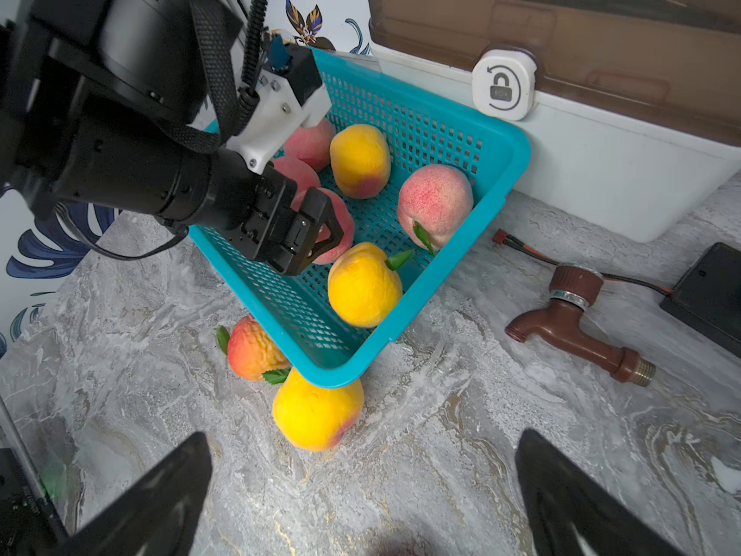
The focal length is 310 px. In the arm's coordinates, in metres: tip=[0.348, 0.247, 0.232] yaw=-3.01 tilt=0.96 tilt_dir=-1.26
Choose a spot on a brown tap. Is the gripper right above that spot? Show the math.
Brown tap: pixel (576, 284)
Spot straight below the gripper: (426, 447)
Gap right in the image ~ 0.142 m
Gap up in the image ~ 0.118 m
Image right, in the arm's axes = (cos(yaw), sin(yaw)) = (cos(-3.01), sin(-3.01)) = (-0.991, -0.131)
Image up, in the arm's axes = (-sin(yaw), cos(yaw)) = (0.131, -0.991)
Move = gap right * image right + gap up * image up = 0.142 * (-0.991, -0.131) + 0.118 * (0.131, -0.991) = (-0.125, -0.136) m
Goal = tip + move = (0.348, 0.247) + (-0.125, -0.136) = (0.223, 0.111) m
Length of the move = sqrt((-0.125)**2 + (-0.136)**2) = 0.185 m
Lined up (within 0.02 m)? 0.185 >= 0.02, so no
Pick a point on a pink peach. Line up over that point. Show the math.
Pink peach: pixel (434, 193)
Spot straight below the gripper: (426, 447)
Gap right in the image ~ 0.030 m
Gap up in the image ~ 0.196 m
Image right, in the arm's axes = (cos(yaw), sin(yaw)) = (cos(-3.01), sin(-3.01)) = (-0.991, -0.131)
Image up, in the arm's axes = (-sin(yaw), cos(yaw)) = (0.131, -0.991)
Move = gap right * image right + gap up * image up = 0.030 * (-0.991, -0.131) + 0.196 * (0.131, -0.991) = (-0.004, -0.198) m
Goal = tip + move = (0.348, 0.247) + (-0.004, -0.198) = (0.344, 0.049) m
Length of the move = sqrt((-0.004)**2 + (-0.198)**2) = 0.198 m
Already lined up (within 0.02 m)? 0.198 >= 0.02, so no
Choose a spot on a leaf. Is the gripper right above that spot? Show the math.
Leaf: pixel (273, 377)
Spot straight below the gripper: (426, 447)
Gap right in the image ~ -0.135 m
Gap up in the image ~ 0.054 m
Image right, in the arm's axes = (cos(yaw), sin(yaw)) = (cos(-3.01), sin(-3.01)) = (-0.991, -0.131)
Image up, in the arm's axes = (-sin(yaw), cos(yaw)) = (0.131, -0.991)
Move = gap right * image right + gap up * image up = -0.135 * (-0.991, -0.131) + 0.054 * (0.131, -0.991) = (0.141, -0.036) m
Goal = tip + move = (0.348, 0.247) + (0.141, -0.036) = (0.489, 0.211) m
Length of the move = sqrt(0.141**2 + (-0.036)**2) = 0.146 m
Lined up (within 0.02 m)? 0.146 >= 0.02, so no
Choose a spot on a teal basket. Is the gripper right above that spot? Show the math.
Teal basket: pixel (437, 132)
Spot straight below the gripper: (426, 447)
Gap right in the image ~ 0.040 m
Gap up in the image ~ 0.271 m
Image right, in the arm's axes = (cos(yaw), sin(yaw)) = (cos(-3.01), sin(-3.01)) = (-0.991, -0.131)
Image up, in the arm's axes = (-sin(yaw), cos(yaw)) = (0.131, -0.991)
Move = gap right * image right + gap up * image up = 0.040 * (-0.991, -0.131) + 0.271 * (0.131, -0.991) = (-0.004, -0.274) m
Goal = tip + move = (0.348, 0.247) + (-0.004, -0.274) = (0.344, -0.027) m
Length of the move = sqrt((-0.004)**2 + (-0.274)**2) = 0.274 m
Lined up (within 0.02 m)? 0.274 >= 0.02, so no
